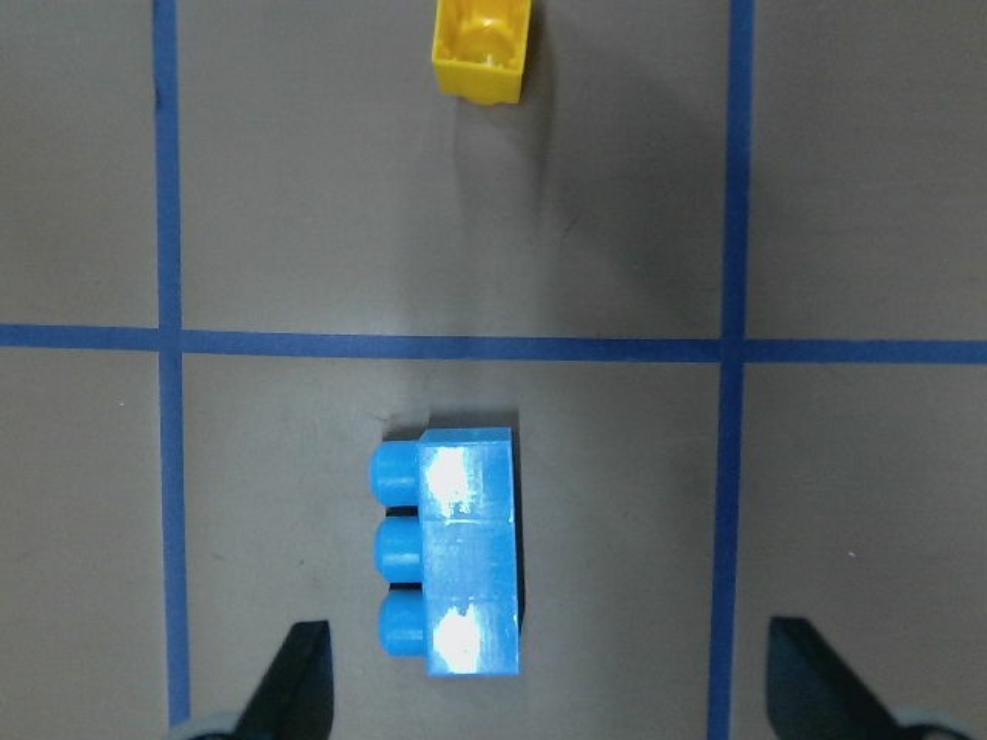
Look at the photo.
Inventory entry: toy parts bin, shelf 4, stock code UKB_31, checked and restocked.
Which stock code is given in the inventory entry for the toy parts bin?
The stock code is UKB_31.

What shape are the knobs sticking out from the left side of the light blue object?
They are short, rounded cylinders.

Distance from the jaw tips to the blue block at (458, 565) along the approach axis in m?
0.115

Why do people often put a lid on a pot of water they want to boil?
A lid traps heat, so the water boils sooner.

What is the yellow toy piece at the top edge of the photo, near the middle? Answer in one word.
Block

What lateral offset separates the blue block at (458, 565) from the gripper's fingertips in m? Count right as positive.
-0.028

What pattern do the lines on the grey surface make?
They cross at right angles to form a grid.

